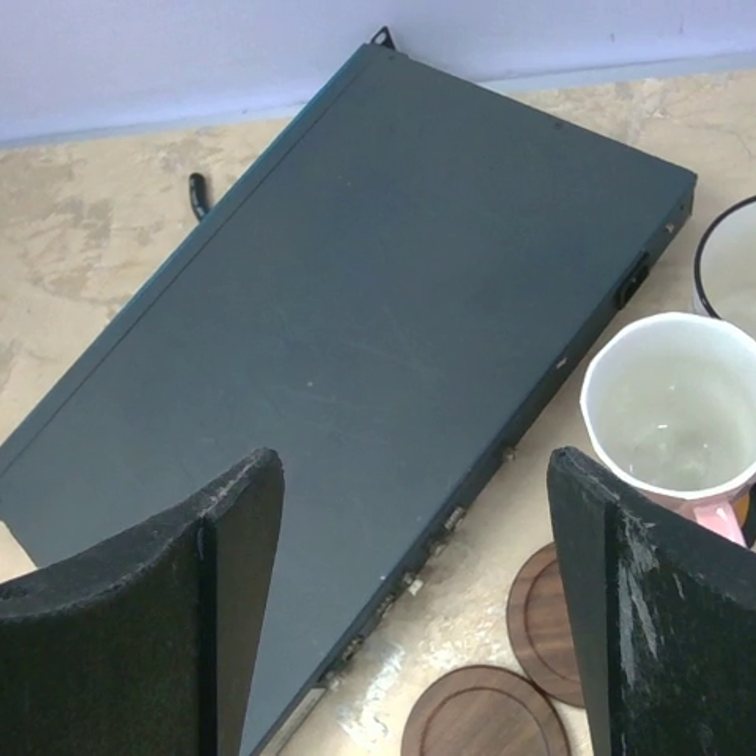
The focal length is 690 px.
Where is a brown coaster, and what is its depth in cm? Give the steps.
Location: (481, 712)
Edge pixels: (411, 711), (555, 711)
Span in pixels = 555 − 411 = 144 px
Actual span ≈ 7.8 cm
Distance = focal length × actual span ÷ span in pixels = 690 × 7.8 ÷ 144 = 37.4 cm
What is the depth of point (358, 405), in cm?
41.3
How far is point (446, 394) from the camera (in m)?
0.398
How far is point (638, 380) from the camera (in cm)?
32.1
